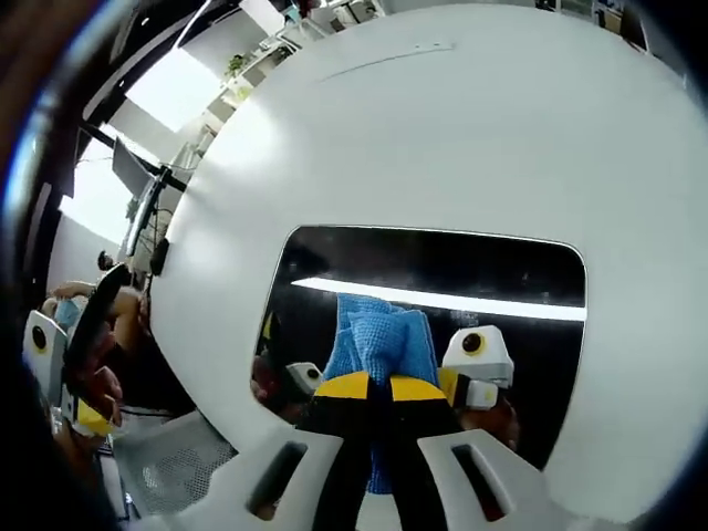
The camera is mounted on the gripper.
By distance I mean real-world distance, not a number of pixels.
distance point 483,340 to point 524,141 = 16 cm
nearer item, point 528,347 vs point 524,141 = point 528,347
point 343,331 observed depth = 12 cm
